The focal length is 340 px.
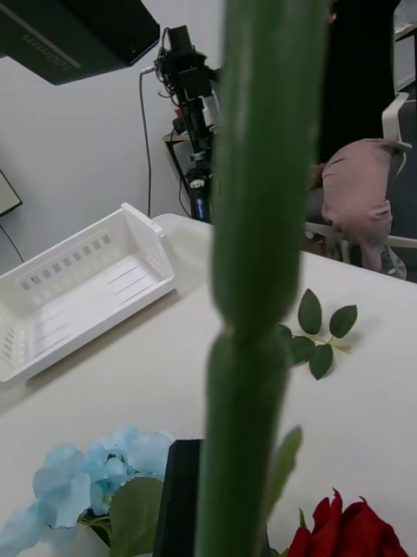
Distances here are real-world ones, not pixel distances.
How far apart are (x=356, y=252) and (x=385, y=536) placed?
144.1 cm

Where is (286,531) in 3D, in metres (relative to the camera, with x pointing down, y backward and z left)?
(0.208, -0.279, -0.068)

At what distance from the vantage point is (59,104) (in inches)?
74.77

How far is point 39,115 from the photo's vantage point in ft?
6.125

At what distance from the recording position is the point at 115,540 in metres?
0.282

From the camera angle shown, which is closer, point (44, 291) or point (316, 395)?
point (316, 395)

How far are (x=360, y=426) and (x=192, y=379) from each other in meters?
0.208

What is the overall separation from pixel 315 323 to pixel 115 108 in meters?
2.074

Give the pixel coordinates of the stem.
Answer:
(261, 218)

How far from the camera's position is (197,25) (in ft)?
7.111

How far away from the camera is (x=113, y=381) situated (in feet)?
1.647

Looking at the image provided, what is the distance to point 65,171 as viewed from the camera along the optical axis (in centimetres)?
202.0

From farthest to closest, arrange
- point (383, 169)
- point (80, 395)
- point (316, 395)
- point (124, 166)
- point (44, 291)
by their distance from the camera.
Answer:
1. point (124, 166)
2. point (383, 169)
3. point (44, 291)
4. point (80, 395)
5. point (316, 395)

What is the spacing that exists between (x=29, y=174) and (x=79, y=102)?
0.505m

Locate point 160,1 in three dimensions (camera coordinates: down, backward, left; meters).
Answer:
(-1.667, -2.023, 0.262)

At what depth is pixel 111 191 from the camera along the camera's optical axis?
7.203 feet

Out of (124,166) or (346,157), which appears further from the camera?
(124,166)

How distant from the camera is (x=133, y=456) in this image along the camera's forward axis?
0.292 meters
